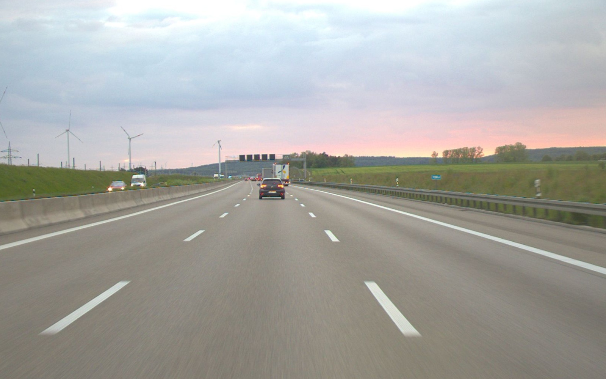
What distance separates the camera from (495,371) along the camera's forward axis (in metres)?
10.1

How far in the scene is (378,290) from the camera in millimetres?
17197

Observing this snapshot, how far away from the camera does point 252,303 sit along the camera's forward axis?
15380 mm

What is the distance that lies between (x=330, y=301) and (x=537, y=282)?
4025 millimetres

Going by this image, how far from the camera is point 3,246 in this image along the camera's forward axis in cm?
2628

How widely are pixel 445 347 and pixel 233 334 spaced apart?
2.10m

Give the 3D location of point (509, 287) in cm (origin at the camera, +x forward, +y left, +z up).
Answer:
(1769, -281, -132)

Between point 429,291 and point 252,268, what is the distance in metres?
4.71

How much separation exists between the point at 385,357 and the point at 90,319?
13.1 feet

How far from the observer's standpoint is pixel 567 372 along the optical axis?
10064mm

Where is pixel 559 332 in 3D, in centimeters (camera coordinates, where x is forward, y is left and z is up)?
(1262, -249, -138)

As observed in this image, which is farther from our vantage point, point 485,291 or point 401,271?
point 401,271

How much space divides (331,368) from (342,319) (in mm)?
3527

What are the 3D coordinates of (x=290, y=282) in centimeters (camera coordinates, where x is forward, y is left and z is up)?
(1833, 18, -130)

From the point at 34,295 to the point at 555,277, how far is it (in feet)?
25.1

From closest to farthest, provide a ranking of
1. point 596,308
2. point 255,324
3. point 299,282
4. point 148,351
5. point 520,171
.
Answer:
1. point 148,351
2. point 255,324
3. point 596,308
4. point 299,282
5. point 520,171

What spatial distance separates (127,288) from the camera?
17244 mm

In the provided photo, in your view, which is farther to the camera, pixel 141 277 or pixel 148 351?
pixel 141 277

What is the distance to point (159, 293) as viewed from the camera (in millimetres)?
16631

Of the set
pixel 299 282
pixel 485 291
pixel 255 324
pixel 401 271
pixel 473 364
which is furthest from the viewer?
pixel 401 271

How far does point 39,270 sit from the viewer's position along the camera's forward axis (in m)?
20.1

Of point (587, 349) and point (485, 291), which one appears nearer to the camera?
point (587, 349)

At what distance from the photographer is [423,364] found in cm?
1052
